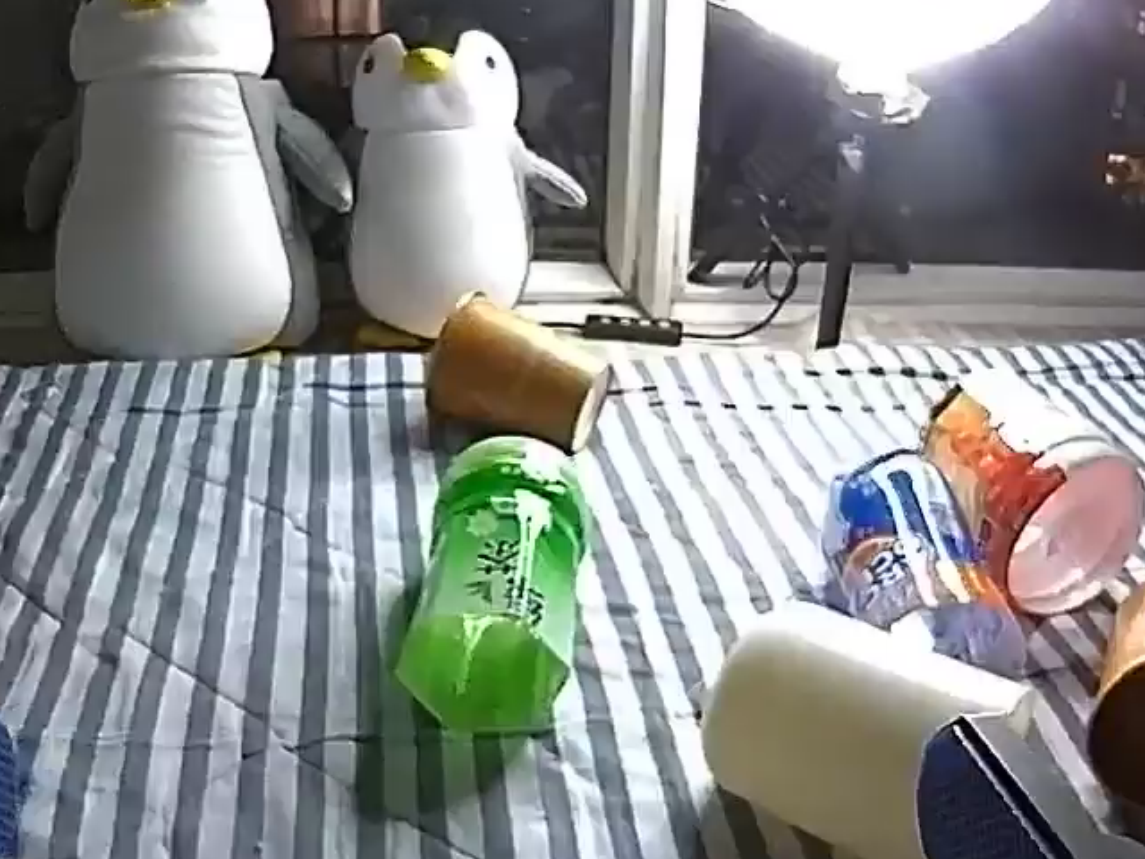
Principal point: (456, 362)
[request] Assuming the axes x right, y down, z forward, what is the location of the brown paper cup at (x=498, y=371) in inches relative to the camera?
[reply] [0.6, -0.3, 22.5]
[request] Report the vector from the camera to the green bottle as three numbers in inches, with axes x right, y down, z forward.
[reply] [0.2, 3.6, 14.8]
